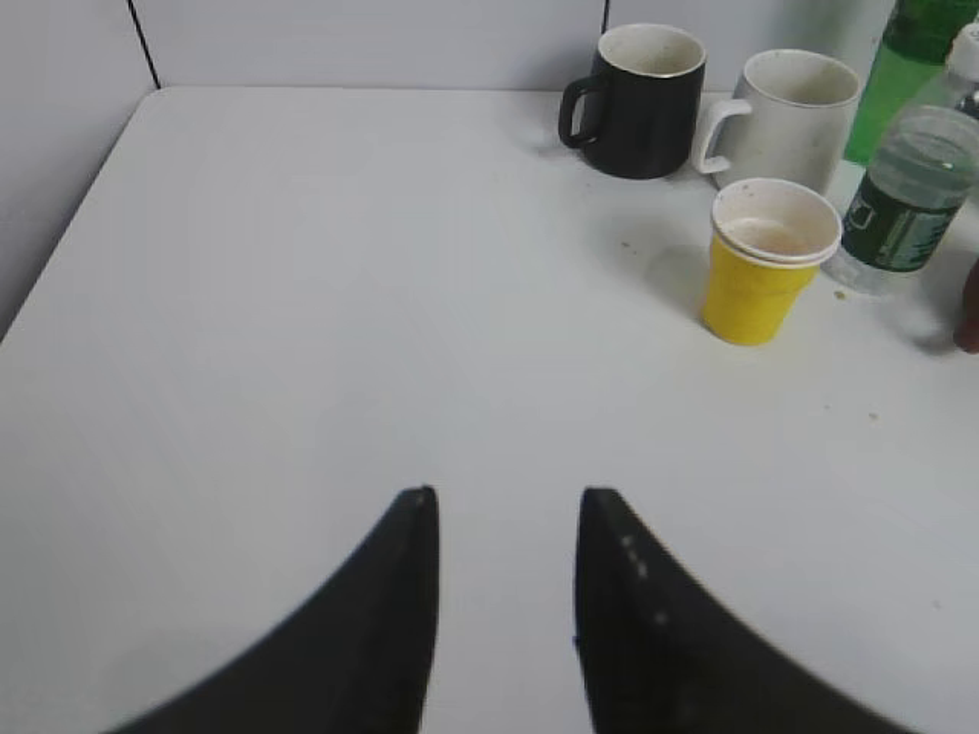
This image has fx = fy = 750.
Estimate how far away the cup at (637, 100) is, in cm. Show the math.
Physical size ≈ 9.8 cm
Endpoints: (566, 88), (696, 110)
Size in pixels = √((696 - 566)² + (110 - 88)²) = 132 px
Depth = focal length · physical size / size in pixels = 750 · 9.8 / 132 = 55.7 cm
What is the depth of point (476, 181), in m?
0.585
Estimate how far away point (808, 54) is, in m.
0.557
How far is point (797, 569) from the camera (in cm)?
37.2
